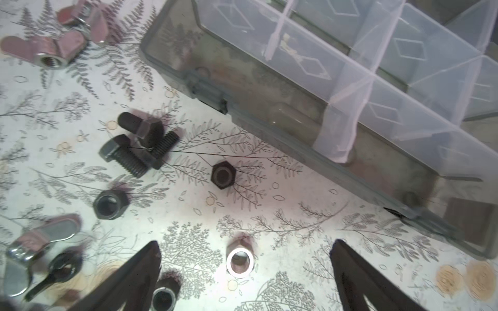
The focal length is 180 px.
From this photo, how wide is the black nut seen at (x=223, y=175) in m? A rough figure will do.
0.02
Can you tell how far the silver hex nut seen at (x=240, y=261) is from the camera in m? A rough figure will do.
0.16
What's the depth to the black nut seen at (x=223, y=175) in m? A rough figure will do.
0.15
